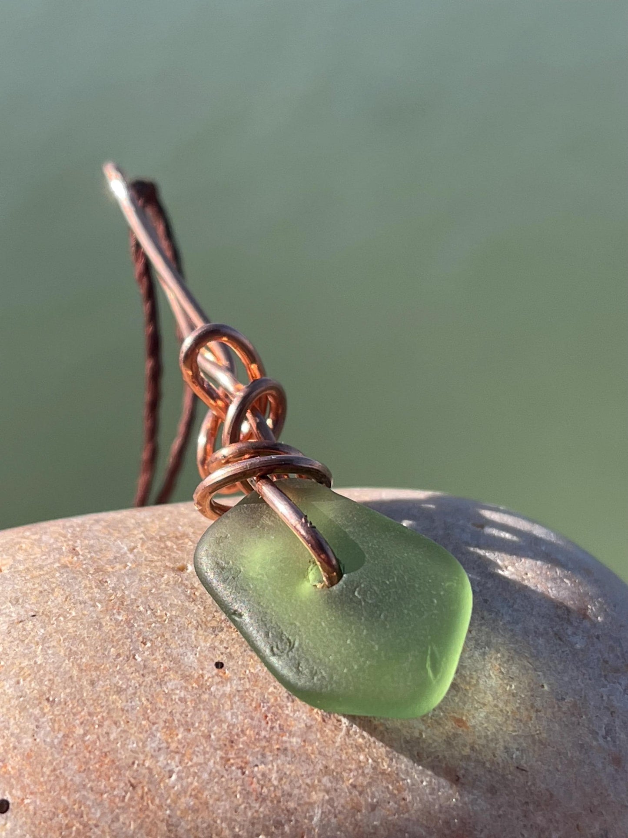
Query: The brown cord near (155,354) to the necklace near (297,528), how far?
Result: 4.7 centimeters
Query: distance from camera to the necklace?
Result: 7.2 centimeters
